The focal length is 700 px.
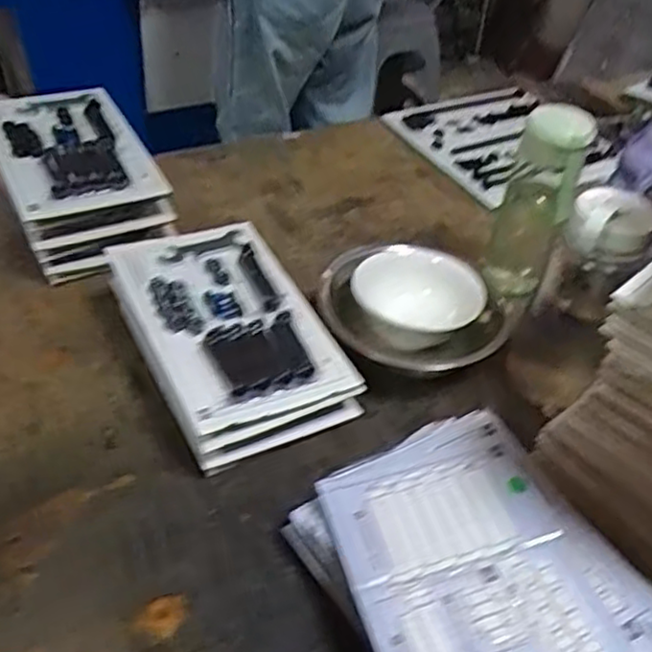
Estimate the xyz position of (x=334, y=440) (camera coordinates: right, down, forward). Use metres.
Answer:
(0.007, 0.103, 0.627)

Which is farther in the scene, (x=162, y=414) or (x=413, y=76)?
(x=413, y=76)

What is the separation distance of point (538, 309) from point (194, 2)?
111.5 cm

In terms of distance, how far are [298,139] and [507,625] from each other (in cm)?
75.8

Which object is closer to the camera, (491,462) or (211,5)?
(491,462)

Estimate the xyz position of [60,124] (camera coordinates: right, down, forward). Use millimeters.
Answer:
(-303, -231, 799)

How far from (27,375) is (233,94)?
0.940 metres

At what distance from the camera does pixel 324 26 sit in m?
1.331

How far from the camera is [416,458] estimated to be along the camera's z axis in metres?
0.533

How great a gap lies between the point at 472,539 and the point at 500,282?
36.1cm

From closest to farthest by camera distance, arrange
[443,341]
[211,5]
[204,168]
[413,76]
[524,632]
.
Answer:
[524,632]
[443,341]
[204,168]
[211,5]
[413,76]

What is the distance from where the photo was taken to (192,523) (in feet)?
1.815

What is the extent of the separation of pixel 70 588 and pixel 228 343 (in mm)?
226

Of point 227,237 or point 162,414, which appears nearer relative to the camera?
point 162,414

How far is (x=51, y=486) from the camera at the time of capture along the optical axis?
0.568m

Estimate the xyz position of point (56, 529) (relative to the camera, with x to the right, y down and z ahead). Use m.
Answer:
(-0.208, 0.157, 0.539)

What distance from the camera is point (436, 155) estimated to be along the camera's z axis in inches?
39.73

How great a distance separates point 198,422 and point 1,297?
332 millimetres

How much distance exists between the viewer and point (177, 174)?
93.1 centimetres

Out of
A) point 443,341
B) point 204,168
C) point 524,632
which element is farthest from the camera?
point 204,168

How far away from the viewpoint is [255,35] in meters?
1.313

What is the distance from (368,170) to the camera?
38.90 inches

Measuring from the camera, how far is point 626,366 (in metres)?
0.417
